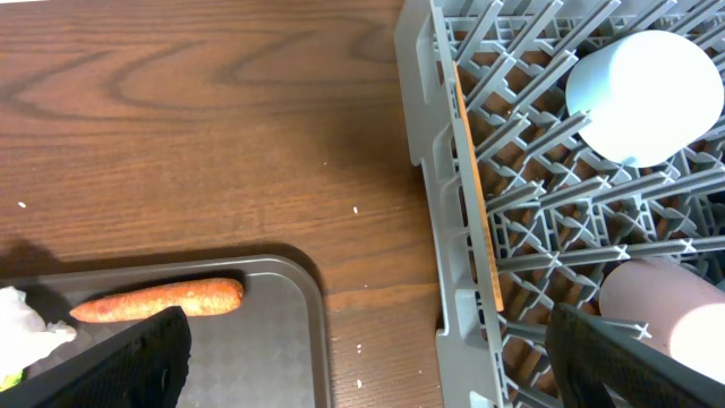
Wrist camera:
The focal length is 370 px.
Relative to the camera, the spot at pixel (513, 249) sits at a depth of 32.9 cm.
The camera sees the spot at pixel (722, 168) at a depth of 29.1 cm.
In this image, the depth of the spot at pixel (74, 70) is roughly 35.1 cm.
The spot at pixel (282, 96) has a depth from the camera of 36.5 cm.
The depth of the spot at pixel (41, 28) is 35.7 cm.
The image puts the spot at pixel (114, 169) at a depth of 33.3 cm.
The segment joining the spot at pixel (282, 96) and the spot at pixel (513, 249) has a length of 26.3 cm.
